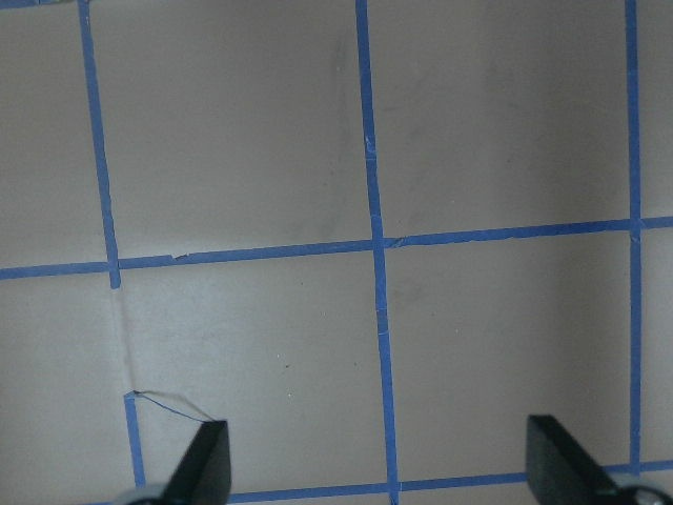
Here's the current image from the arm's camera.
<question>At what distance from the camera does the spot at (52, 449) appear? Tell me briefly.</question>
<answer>The depth of the spot at (52, 449) is 47.2 cm.</answer>
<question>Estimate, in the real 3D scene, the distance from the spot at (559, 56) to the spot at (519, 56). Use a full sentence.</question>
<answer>The segment joining the spot at (559, 56) and the spot at (519, 56) has a length of 3.6 cm.</answer>
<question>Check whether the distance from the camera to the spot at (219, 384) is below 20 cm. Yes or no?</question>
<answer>No.</answer>
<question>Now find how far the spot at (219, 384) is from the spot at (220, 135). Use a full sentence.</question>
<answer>The distance separating the spot at (220, 135) and the spot at (219, 384) is roughly 23.4 cm.</answer>
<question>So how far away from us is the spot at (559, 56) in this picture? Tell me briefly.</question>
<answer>The depth of the spot at (559, 56) is 43.1 cm.</answer>
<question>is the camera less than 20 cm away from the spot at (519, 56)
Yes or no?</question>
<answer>No.</answer>
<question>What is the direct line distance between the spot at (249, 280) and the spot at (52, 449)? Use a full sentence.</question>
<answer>The Euclidean distance from the spot at (249, 280) to the spot at (52, 449) measures 25.9 cm.</answer>
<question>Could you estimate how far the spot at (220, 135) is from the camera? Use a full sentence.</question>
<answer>The range from the camera to the spot at (220, 135) is 43.8 cm.</answer>
